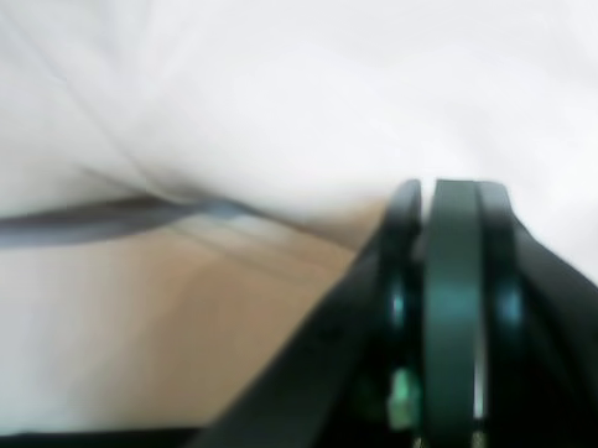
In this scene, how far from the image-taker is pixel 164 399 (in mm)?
179

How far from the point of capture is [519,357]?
0.085m

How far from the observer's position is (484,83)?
5.67 inches

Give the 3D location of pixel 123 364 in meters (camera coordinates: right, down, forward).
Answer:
(-0.042, 0.035, 0.180)

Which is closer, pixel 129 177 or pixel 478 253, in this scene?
pixel 478 253

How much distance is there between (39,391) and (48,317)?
0.019 m

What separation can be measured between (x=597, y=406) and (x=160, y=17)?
12.4 cm

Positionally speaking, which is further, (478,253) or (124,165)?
(124,165)

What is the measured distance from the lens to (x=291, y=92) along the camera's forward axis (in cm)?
15.5

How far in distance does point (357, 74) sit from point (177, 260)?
6.2cm

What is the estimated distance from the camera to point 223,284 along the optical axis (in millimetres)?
172

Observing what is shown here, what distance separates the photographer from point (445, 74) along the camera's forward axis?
0.149 m

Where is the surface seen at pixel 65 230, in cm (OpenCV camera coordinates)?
(-5.3, 0.2, 17.7)

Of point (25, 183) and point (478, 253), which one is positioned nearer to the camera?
point (478, 253)

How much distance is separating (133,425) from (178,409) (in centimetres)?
1.3

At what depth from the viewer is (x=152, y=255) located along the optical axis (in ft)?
0.572

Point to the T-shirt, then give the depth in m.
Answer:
(412, 0), 0.154 m

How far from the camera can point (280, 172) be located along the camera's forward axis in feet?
0.503
